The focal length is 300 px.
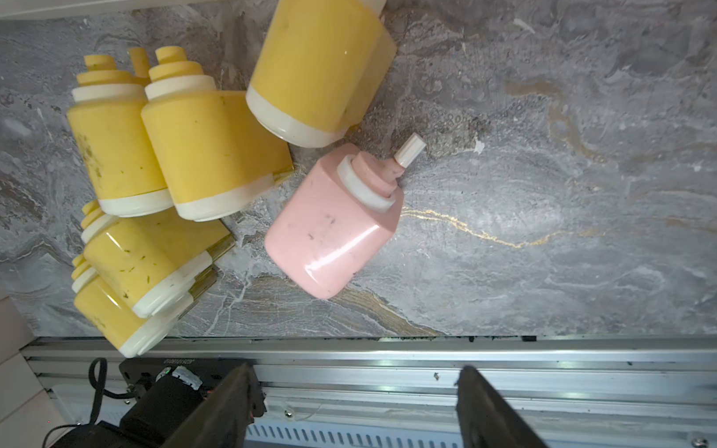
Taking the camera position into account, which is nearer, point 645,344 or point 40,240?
point 645,344

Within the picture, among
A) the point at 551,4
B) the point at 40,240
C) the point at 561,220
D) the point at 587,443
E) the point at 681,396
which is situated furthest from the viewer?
the point at 40,240

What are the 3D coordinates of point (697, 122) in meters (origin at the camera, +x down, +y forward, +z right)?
(-0.052, 0.165, 0.188)

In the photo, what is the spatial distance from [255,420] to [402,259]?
0.27 metres

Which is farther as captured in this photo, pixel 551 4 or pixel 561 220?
pixel 561 220

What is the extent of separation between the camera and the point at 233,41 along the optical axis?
207 millimetres

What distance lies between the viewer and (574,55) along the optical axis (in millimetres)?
167

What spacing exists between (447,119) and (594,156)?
0.09m

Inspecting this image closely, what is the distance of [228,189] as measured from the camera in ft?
0.53

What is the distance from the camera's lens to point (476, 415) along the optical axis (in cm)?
8.3

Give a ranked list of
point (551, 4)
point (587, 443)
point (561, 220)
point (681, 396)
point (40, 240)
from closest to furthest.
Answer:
point (551, 4), point (561, 220), point (681, 396), point (587, 443), point (40, 240)

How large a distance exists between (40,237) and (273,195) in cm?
31.2

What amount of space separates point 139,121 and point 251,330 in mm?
210

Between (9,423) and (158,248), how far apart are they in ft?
1.62

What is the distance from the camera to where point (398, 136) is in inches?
8.04

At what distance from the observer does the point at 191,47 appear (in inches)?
8.53

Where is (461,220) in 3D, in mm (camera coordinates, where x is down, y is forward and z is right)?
(-3, 214, 74)

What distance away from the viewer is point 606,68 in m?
0.17

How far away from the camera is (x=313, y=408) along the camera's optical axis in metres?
0.32

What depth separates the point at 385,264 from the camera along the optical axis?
0.794ft

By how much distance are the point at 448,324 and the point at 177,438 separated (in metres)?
0.22

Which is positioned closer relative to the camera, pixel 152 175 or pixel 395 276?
pixel 152 175

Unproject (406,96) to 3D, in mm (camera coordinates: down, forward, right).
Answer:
(-79, 194, 31)
